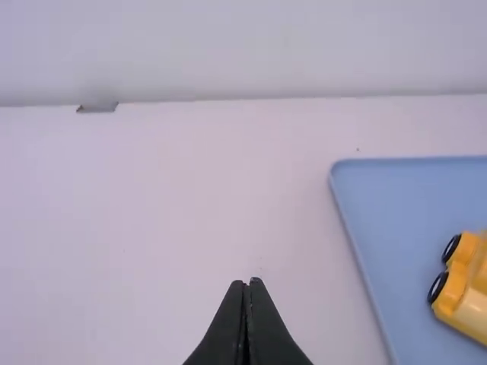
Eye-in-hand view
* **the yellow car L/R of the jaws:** right
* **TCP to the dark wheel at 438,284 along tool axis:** 10.6 cm
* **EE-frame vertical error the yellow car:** down: 9.3 cm
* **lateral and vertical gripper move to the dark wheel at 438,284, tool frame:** right: 15.2 cm, then down: 9.9 cm
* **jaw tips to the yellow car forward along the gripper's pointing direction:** 8.9 cm
